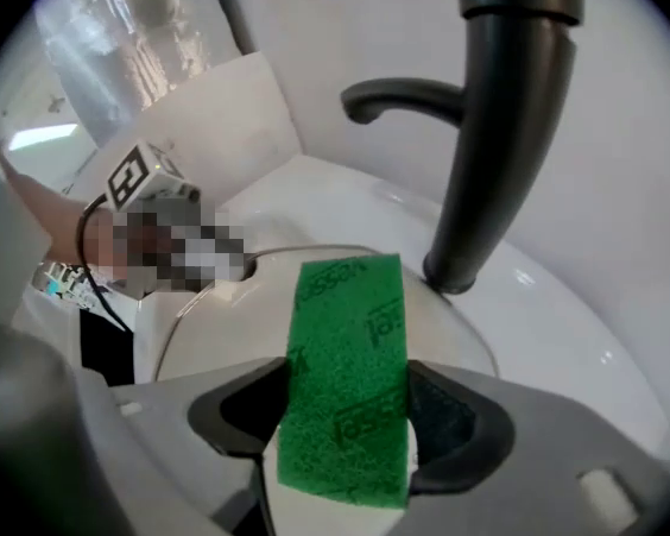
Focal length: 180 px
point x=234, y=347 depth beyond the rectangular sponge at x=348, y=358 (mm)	71
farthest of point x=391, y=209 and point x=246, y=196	point x=246, y=196
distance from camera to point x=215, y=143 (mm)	262
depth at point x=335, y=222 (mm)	209
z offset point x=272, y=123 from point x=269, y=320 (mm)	123
